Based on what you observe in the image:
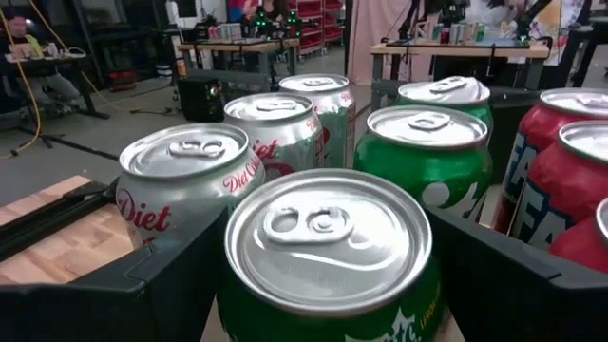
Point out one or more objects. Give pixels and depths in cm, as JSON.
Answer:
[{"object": "green can", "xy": [327, 249], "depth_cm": 7.9}, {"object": "silver Diet can", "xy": [180, 185], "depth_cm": 11.2}]

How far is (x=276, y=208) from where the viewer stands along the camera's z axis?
93mm

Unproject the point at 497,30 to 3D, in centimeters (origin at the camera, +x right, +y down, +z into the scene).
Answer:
(159.8, -112.7, 250.3)

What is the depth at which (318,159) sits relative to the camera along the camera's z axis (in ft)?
0.629

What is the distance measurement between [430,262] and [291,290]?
4.1 centimetres

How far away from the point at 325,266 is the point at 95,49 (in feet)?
17.901

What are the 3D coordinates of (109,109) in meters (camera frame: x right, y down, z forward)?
(-2.491, -0.763, 3.975)

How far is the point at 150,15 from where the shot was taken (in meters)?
4.638

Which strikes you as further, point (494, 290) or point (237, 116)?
point (237, 116)

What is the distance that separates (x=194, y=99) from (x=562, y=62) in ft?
11.087

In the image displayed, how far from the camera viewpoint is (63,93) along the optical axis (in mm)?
3671

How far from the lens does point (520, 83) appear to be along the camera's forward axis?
2260 mm

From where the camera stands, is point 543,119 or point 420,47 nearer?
point 543,119

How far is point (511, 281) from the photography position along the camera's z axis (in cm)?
6.6

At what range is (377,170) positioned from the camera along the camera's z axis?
5.47 inches

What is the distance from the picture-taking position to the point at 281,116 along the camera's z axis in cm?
17.3

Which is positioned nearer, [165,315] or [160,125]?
[165,315]

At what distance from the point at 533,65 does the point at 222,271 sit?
274.5cm
